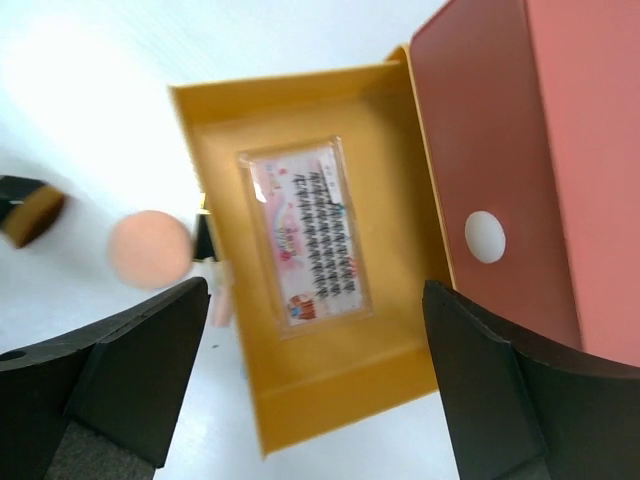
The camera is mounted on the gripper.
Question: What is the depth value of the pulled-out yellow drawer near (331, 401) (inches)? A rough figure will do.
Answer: 9in

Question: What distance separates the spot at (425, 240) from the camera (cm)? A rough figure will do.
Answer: 27cm

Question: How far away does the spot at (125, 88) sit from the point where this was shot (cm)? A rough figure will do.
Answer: 28cm

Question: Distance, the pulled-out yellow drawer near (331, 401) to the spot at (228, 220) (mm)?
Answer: 123mm

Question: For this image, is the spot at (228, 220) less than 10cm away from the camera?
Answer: no

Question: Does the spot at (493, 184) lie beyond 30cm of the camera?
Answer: no

